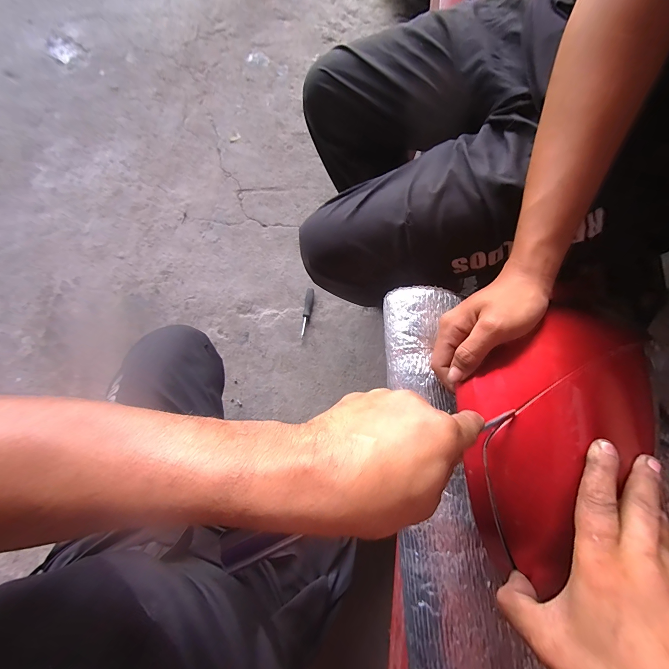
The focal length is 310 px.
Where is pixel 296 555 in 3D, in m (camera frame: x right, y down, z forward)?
(-0.052, 0.308, 0.434)

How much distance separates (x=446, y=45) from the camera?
417mm

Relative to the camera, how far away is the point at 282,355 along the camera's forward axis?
0.84 m

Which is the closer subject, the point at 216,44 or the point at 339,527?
the point at 339,527

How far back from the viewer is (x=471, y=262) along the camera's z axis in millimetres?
396

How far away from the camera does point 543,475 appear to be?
0.27 meters

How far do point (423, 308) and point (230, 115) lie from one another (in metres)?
1.11

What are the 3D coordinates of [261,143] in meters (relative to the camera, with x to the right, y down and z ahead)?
(-0.242, -0.635, 1.034)

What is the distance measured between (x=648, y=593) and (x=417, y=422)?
0.17 m

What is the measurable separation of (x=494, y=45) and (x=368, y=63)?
0.18 metres

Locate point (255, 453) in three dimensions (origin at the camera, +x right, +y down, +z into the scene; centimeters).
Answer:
(-4.0, 6.0, 15.8)

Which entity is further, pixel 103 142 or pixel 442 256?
pixel 103 142

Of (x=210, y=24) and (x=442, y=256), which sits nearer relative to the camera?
(x=442, y=256)

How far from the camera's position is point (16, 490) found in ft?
0.47

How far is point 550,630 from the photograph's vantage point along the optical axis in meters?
0.20

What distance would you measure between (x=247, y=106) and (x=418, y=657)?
139.5cm

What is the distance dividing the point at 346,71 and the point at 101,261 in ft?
2.70

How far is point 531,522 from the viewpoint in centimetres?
26.5

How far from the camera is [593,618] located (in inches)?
7.38

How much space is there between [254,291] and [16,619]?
2.418 feet

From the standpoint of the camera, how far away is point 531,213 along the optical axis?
0.928 ft

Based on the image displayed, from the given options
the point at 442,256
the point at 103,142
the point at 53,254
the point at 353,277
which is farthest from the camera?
the point at 103,142

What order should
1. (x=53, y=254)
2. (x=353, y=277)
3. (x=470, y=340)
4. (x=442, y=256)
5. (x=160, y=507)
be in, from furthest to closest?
(x=53, y=254)
(x=353, y=277)
(x=442, y=256)
(x=470, y=340)
(x=160, y=507)
